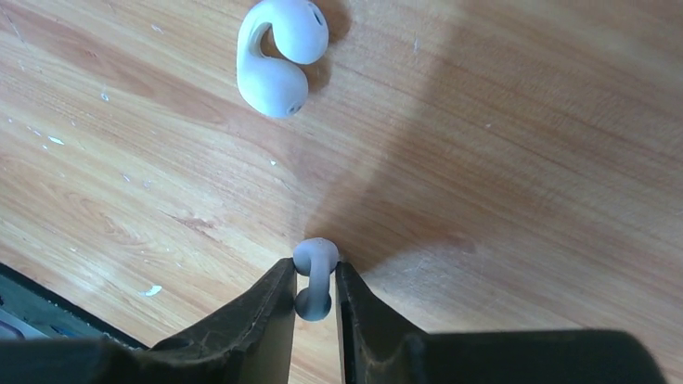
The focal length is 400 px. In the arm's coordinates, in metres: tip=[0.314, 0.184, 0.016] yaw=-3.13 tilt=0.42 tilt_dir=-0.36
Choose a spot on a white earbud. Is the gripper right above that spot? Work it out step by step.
White earbud: pixel (316, 257)
Going straight down, the gripper lands at: (317, 268)
Error right in the image: about 0.002 m
Error up in the image: about 0.011 m
Image right, in the arm's axes = (cos(yaw), sin(yaw)) = (cos(-3.13), sin(-3.13)) = (-1.000, -0.012)
Image up, in the arm's axes = (-sin(yaw), cos(yaw)) = (0.012, -1.000)
Move = error right * image right + error up * image up = 0.002 * (-1.000, -0.012) + 0.011 * (0.012, -1.000) = (-0.002, -0.011) m
Target = tip + move = (0.314, 0.184) + (-0.002, -0.011) = (0.312, 0.173) m
Length of the move = sqrt((-0.002)^2 + (-0.011)^2) = 0.011 m
Lined up (within 0.02 m)? 0.011 < 0.02, so yes
